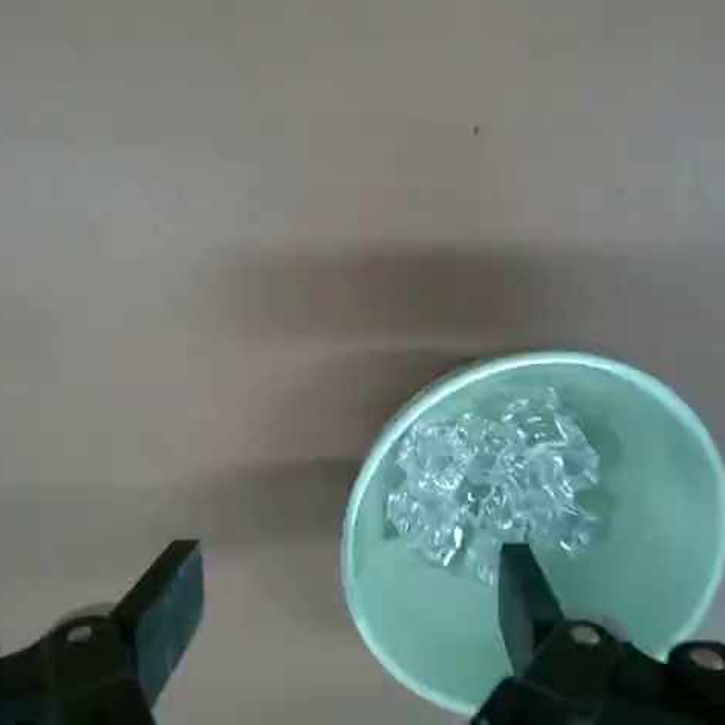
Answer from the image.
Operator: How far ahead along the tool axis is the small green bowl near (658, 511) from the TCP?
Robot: Only counting the approach direction, the small green bowl near (658, 511) is forward of the fingertip plane by 4.8 cm.
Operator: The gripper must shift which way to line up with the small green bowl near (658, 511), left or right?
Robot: To grasp the small green bowl near (658, 511), the jaws have to slide right.
